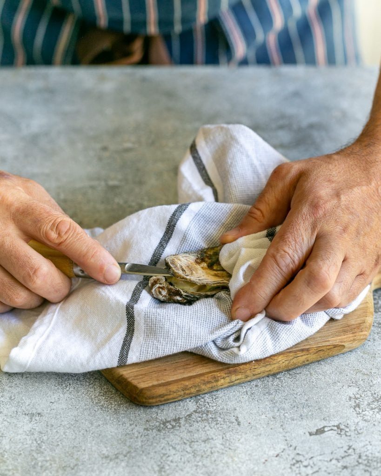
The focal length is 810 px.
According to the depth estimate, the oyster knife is 57 centimeters from the camera.
